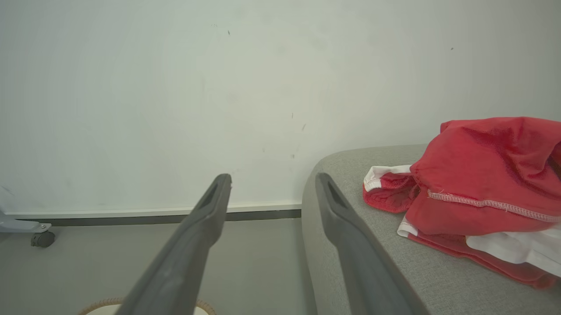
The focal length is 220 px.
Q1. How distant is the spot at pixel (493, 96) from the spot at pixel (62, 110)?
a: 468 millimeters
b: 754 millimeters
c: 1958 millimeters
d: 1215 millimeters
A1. d: 1215 millimeters

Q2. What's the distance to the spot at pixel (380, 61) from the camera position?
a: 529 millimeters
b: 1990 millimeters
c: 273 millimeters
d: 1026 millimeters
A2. a: 529 millimeters

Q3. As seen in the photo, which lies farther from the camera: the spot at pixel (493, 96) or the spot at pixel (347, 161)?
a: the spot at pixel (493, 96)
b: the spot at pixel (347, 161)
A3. a: the spot at pixel (493, 96)

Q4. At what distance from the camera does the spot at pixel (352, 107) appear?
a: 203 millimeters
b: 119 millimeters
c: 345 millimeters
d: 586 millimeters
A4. d: 586 millimeters

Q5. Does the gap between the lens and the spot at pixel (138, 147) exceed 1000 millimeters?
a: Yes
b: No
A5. b: No

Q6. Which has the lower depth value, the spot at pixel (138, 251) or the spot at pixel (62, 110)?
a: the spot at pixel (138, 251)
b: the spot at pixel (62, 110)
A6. b: the spot at pixel (62, 110)

